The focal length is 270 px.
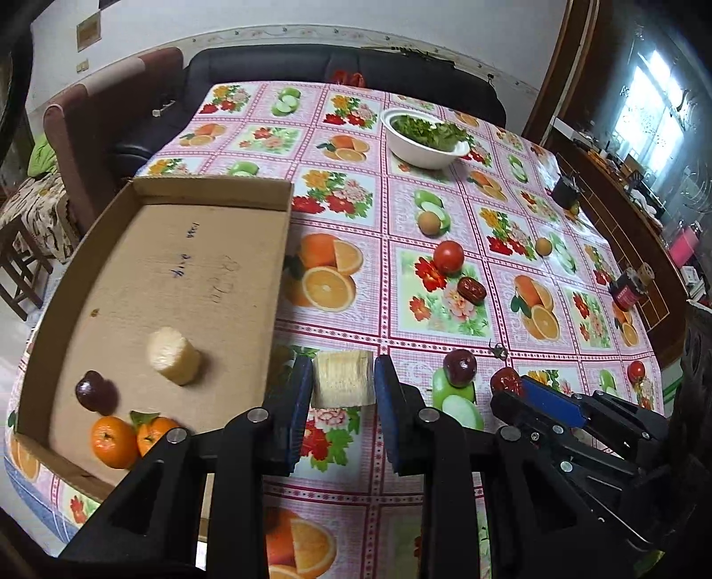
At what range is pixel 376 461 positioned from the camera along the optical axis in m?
0.159

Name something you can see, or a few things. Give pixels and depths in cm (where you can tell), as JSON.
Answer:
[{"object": "dark plum", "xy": [92, 390]}, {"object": "cardboard tray", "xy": [209, 267], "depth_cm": 22.3}, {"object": "pale banana chunk", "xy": [175, 362], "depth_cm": 14.3}, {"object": "desk", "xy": [400, 214], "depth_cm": 31.2}]

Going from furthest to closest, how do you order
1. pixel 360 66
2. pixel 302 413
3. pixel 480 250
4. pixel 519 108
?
pixel 519 108 → pixel 360 66 → pixel 480 250 → pixel 302 413

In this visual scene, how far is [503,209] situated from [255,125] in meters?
0.434

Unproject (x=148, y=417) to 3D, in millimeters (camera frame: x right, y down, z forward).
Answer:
(-117, 76, 122)

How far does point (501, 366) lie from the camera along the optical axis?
0.212 m

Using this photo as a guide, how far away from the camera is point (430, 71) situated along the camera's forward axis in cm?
107.1

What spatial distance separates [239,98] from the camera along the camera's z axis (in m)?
0.406

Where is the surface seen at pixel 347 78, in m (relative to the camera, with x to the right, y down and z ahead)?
(0.026, -1.022, 1.020)

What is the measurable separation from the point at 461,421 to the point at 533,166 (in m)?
0.611

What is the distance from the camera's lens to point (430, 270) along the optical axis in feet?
0.878

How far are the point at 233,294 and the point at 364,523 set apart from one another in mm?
198

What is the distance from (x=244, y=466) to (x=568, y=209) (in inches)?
26.81

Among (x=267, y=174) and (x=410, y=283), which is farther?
(x=267, y=174)

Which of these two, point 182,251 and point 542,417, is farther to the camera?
point 182,251

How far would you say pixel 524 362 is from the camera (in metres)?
0.217

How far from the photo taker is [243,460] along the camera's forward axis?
5.9 centimetres

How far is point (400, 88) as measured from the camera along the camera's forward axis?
3.618ft
